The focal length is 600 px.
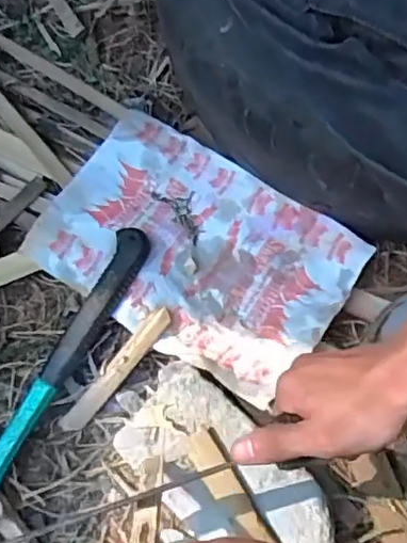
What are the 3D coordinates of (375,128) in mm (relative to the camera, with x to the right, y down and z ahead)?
(115, -96, 394)

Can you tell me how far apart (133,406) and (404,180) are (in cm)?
34.4

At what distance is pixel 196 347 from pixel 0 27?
0.46 metres

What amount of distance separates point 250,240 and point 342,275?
99 mm

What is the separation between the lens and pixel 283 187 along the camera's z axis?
59.8 cm

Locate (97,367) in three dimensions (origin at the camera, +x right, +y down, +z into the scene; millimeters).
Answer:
(-104, 93, 606)

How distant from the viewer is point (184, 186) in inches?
25.86

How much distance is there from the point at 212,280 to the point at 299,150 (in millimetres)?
174

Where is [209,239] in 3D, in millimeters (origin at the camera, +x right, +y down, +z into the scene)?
(6, -35, 639)

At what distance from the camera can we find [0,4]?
71.8cm

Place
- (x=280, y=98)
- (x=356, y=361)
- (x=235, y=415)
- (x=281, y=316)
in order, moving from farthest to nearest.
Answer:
(x=281, y=316)
(x=235, y=415)
(x=280, y=98)
(x=356, y=361)

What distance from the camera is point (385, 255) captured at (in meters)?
0.65

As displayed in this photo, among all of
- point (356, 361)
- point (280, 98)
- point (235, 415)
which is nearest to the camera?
point (356, 361)

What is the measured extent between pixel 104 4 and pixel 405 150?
18.31 inches

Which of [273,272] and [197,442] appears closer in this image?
[197,442]

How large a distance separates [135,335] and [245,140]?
8.57 inches

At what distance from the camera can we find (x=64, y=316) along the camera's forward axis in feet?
2.11

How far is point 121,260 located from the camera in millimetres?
601

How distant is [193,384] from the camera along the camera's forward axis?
1.792 ft

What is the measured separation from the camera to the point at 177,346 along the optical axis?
1.969 feet

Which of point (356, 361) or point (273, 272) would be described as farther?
point (273, 272)

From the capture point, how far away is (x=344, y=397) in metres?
0.40
